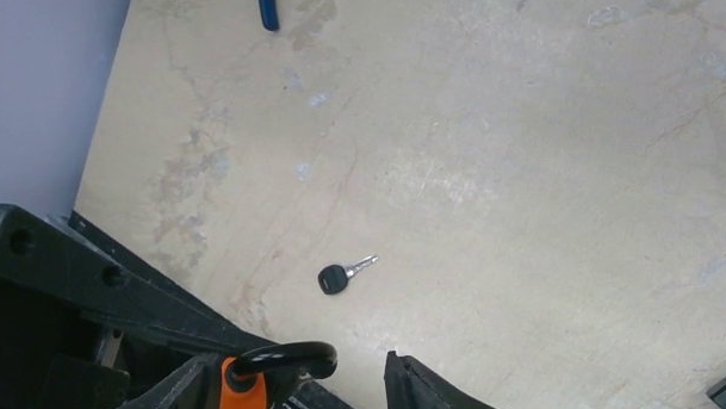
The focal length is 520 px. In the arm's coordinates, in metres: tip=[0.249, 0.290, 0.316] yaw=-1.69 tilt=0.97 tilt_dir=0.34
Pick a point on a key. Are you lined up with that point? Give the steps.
Key: pixel (334, 274)
Where the gripper would land if it went straight down: (522, 297)
Offset right in the picture ~ -0.165 m
Offset up in the picture ~ 0.016 m
Picture right, in the arm's axes = (cos(yaw), sin(yaw)) = (cos(-1.69), sin(-1.69)) = (-0.119, -0.993)
Picture up, in the arm's axes = (-sin(yaw), cos(yaw)) = (0.993, -0.119)
Move = offset right * picture right + offset up * picture up = -0.165 * (-0.119, -0.993) + 0.016 * (0.993, -0.119) = (0.036, 0.162) m
Goal = tip + move = (0.249, 0.290) + (0.036, 0.162) = (0.285, 0.452) m
Length of the move = sqrt(0.036**2 + 0.162**2) = 0.166 m
Lined up (within 0.02 m)? 0.166 >= 0.02, so no
